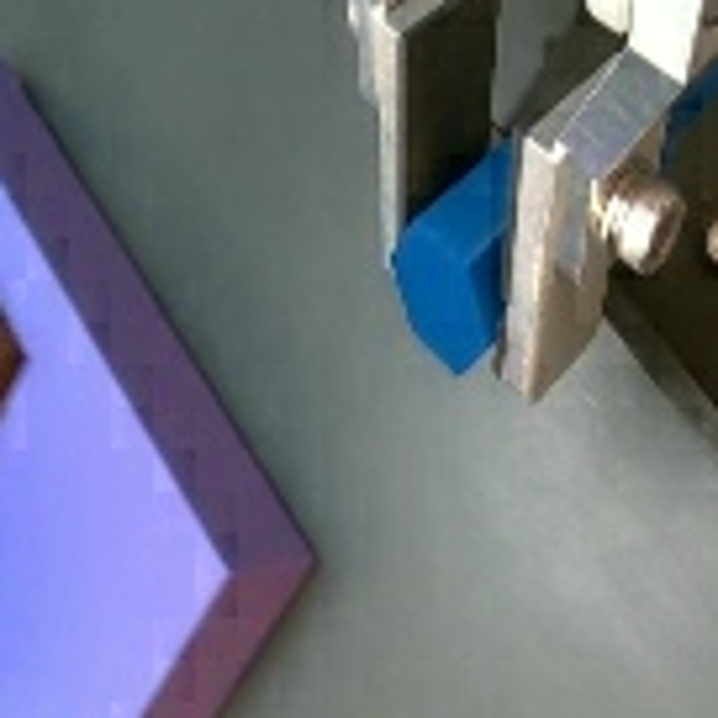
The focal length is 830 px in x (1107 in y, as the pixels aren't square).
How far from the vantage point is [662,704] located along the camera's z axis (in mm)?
235

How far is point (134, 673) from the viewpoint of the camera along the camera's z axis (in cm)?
26.5

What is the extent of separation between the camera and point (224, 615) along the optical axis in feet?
0.866

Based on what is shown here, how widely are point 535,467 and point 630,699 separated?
2.41 inches

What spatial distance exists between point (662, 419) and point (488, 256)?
12.7cm

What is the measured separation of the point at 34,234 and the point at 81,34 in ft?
0.335

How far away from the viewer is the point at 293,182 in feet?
1.033

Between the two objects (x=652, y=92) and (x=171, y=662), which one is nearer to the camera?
(x=652, y=92)

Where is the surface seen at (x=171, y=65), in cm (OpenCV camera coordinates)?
(-7.4, -8.8, 34.8)

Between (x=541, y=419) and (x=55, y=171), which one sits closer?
(x=541, y=419)

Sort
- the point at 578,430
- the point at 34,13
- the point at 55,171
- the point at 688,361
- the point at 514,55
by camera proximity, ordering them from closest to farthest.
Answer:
1. the point at 688,361
2. the point at 578,430
3. the point at 514,55
4. the point at 55,171
5. the point at 34,13

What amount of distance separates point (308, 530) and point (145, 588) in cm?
6.1

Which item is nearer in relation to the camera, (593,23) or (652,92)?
(652,92)

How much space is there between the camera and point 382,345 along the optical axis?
291 millimetres

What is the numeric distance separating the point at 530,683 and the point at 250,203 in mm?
169

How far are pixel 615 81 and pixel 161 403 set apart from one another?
0.675 feet

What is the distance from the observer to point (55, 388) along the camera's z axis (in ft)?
0.953

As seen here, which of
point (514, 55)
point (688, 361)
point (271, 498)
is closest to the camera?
point (688, 361)

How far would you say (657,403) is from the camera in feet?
0.799

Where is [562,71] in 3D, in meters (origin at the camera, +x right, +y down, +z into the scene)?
(0.064, -0.067, 0.259)

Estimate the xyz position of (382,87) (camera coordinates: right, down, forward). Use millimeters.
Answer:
(4, -33, 140)

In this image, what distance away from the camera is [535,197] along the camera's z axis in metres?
0.120

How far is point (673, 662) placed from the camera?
235 millimetres
